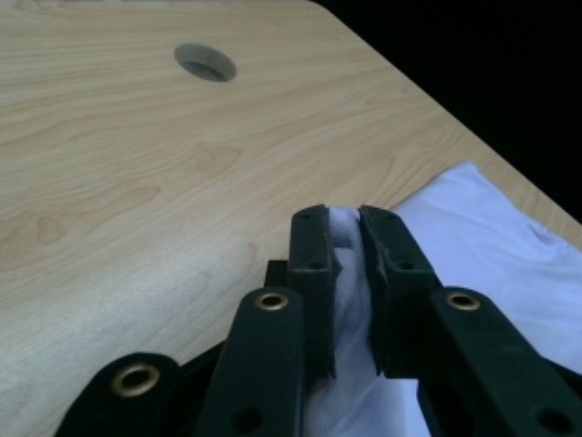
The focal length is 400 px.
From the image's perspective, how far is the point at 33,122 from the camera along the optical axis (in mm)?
213

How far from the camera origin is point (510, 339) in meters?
0.061

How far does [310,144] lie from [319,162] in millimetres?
19

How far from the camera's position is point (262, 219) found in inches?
9.28

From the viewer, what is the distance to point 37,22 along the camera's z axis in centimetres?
26.2

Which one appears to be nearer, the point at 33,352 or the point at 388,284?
the point at 388,284

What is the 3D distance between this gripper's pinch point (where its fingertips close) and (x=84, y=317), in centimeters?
11.7

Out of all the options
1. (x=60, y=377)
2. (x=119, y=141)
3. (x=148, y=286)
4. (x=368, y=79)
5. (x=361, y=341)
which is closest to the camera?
(x=361, y=341)

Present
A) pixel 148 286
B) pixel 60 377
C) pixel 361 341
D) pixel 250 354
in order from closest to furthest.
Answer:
pixel 250 354
pixel 361 341
pixel 60 377
pixel 148 286

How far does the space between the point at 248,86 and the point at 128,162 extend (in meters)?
0.134

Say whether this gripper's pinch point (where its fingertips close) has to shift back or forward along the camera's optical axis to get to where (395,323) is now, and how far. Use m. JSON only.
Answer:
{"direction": "back", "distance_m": 0.032}

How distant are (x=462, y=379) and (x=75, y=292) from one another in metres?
0.161

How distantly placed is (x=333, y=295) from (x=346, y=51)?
41.3 centimetres

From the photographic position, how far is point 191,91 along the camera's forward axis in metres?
0.284

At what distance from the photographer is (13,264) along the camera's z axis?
166 mm

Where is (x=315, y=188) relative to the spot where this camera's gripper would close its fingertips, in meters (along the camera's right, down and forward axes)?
(0.003, -0.027, 0.161)

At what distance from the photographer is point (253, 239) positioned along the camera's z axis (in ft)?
0.736

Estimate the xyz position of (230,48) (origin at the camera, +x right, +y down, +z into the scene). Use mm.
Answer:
(-52, -148, 342)

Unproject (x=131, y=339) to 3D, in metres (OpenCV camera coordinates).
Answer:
(-0.066, 0.051, 0.166)

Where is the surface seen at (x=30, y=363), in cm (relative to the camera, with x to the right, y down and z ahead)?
(-9.6, 5.3, 14.7)

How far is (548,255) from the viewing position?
1.007 feet

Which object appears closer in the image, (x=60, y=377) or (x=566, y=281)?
(x=60, y=377)

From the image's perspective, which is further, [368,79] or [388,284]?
[368,79]

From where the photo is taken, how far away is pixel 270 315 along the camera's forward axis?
0.070 metres

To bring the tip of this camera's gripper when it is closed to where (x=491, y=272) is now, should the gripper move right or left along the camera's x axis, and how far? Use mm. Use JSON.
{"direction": "right", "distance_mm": 128}

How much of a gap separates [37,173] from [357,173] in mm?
207

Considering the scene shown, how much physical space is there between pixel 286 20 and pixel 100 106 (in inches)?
10.30
